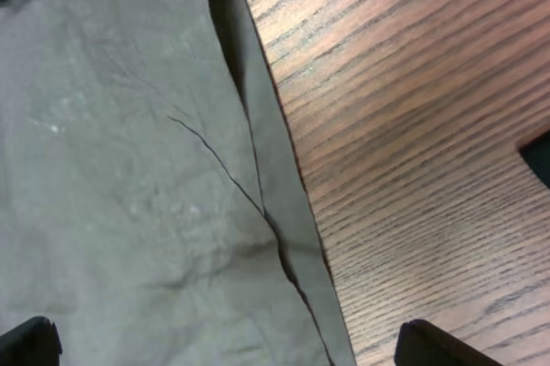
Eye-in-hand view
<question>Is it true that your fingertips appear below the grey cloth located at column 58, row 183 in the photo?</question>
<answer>Yes.</answer>
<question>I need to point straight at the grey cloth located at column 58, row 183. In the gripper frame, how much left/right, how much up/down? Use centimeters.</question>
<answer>Go 9.4 centimetres to the left and 2.4 centimetres down.</answer>
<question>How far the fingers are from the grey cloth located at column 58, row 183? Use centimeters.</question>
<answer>Around 17.1 centimetres to the grey cloth.</answer>
